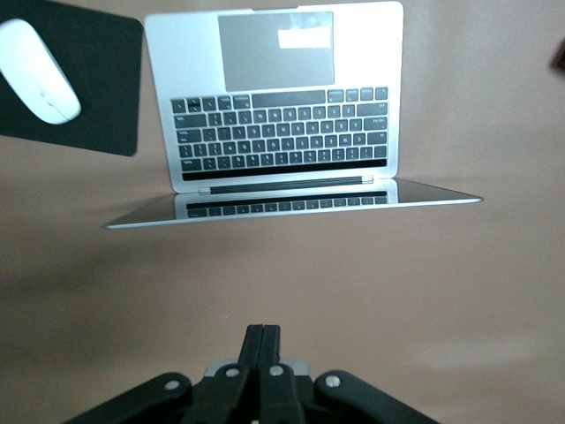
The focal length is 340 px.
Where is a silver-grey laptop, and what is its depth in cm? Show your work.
Pixel: (279, 101)
Edges: (160, 109), (399, 93)
Size in pixels = √((399 - 160)² + (109 - 93)²) = 240 px
Physical size ≈ 30.1 cm
Distance from the camera = focal length × physical size / size in pixels = 340 × 30.1 / 240 = 42.6 cm
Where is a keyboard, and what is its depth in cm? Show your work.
Pixel: (287, 132)
Edges: (176, 139), (387, 125)
Size in pixels = √((387 - 176)² + (139 - 125)²) = 211 px
Physical size ≈ 27.2 cm
Distance from the camera = focal length × physical size / size in pixels = 340 × 27.2 / 211 = 43.8 cm
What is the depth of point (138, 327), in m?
0.53
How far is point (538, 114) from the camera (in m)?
0.46
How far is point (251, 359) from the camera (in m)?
0.13
